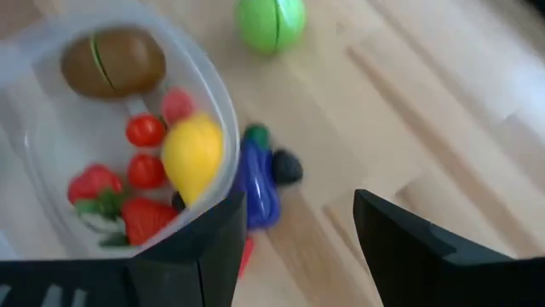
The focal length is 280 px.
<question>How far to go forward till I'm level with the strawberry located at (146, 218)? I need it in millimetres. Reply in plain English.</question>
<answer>In the pointing direction, the distance still to close between the jaws and the strawberry located at (146, 218) is 55 millimetres.</answer>
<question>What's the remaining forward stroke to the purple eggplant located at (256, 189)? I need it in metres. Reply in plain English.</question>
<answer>The forward distance from the fingertips along the tool axis to the purple eggplant located at (256, 189) is 0.067 metres.</answer>
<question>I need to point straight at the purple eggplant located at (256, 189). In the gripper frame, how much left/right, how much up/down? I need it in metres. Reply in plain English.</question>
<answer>In the gripper's frame, pointing the fingers straight at the purple eggplant located at (256, 189) calls for a shift of 0.024 metres to the left and 0.029 metres down.</answer>
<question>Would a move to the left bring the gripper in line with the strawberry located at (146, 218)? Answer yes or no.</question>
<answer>Yes</answer>
